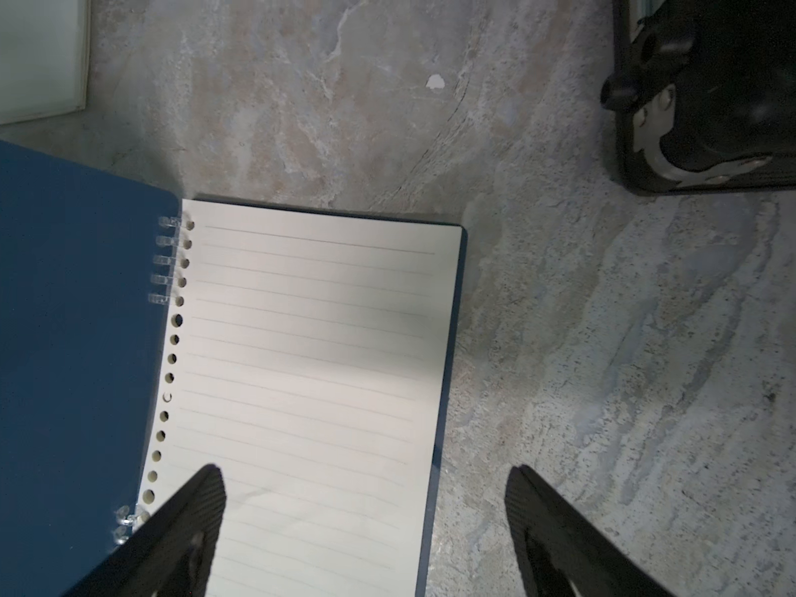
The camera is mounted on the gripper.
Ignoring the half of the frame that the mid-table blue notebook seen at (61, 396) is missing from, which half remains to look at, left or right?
left

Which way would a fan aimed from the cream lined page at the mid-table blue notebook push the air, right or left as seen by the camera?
left

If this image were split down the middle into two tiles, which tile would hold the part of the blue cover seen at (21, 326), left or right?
left

